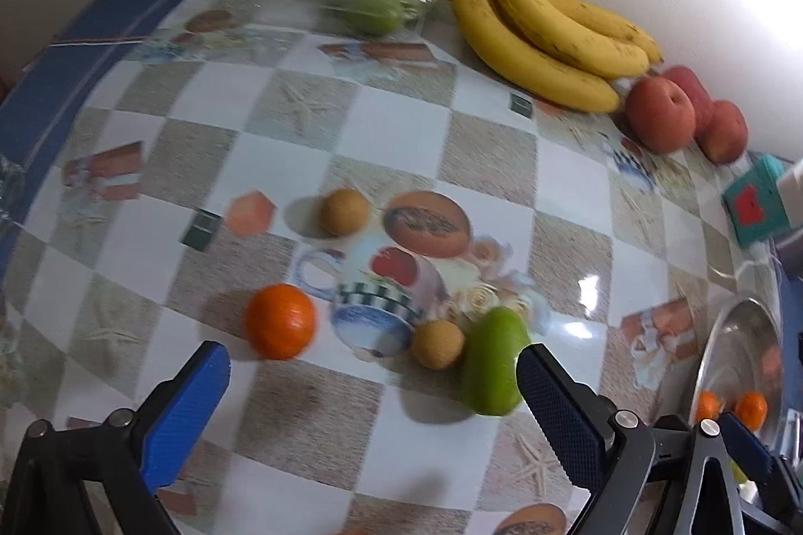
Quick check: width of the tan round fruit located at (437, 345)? About 2.5 cm.
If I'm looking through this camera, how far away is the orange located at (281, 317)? About 14.6 cm.
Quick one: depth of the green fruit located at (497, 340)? About 14.7 cm.
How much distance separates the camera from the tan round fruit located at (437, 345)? About 15.6 cm.
